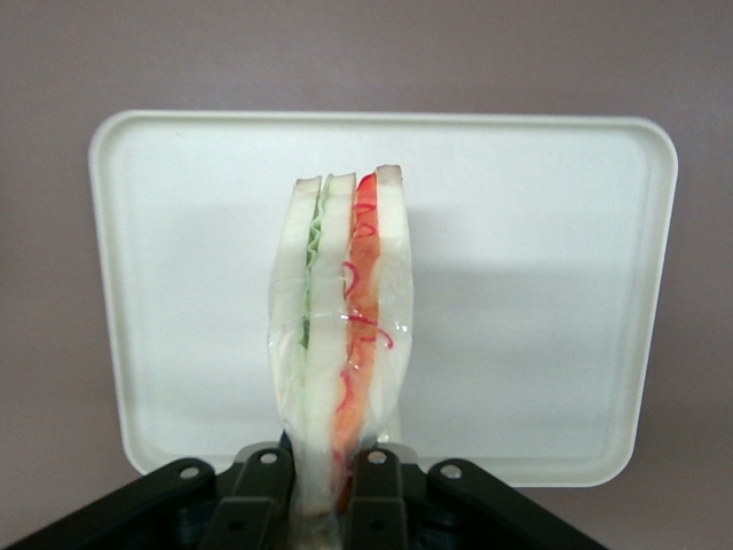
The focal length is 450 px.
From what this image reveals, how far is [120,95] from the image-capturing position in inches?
11.26

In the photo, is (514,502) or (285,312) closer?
(514,502)

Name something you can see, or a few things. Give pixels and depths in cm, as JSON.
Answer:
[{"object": "tray", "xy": [538, 287], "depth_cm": 31.3}, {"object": "sandwich", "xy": [341, 309], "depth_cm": 14.0}]

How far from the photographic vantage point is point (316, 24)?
27.8 centimetres

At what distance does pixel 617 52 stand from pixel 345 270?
256 mm

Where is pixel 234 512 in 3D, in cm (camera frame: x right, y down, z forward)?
(-2.7, 4.7, 8.9)

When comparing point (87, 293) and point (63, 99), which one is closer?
point (63, 99)

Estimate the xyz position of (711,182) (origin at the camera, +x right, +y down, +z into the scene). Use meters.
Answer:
(0.231, -0.066, 0.298)

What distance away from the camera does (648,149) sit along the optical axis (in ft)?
0.962

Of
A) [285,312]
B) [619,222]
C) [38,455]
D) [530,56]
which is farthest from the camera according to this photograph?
[38,455]

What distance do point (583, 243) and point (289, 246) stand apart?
23.2cm

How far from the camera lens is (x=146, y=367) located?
1.059ft

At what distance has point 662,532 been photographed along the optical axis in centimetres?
35.6

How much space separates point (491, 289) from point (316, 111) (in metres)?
0.169

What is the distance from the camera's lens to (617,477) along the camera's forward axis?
34.5 cm

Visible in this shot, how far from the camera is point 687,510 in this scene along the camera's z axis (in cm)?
35.2

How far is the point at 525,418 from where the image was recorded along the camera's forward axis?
334 millimetres

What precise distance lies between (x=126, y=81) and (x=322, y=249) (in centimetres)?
22.5
